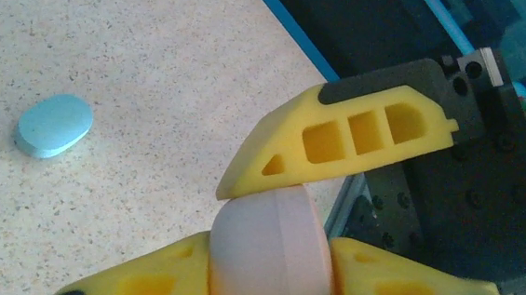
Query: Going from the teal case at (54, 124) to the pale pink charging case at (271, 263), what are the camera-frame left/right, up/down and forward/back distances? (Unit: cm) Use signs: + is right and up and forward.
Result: [+17.2, -2.6, -21.6]
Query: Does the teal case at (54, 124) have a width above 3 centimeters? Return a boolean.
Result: true
